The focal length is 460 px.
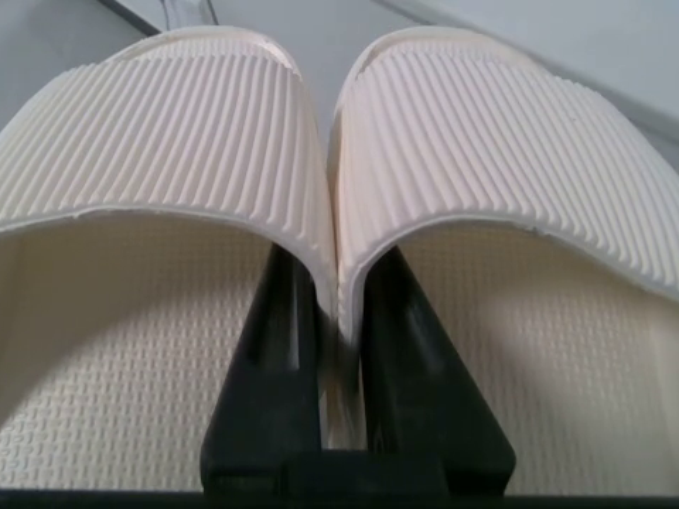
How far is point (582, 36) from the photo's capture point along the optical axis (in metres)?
0.26

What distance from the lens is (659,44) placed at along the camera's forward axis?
0.852 feet

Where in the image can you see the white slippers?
(161, 184)

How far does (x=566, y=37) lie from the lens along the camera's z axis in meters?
0.26

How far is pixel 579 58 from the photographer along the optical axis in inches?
10.11

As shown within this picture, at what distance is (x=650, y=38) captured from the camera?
26.2 cm

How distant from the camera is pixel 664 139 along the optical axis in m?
0.25
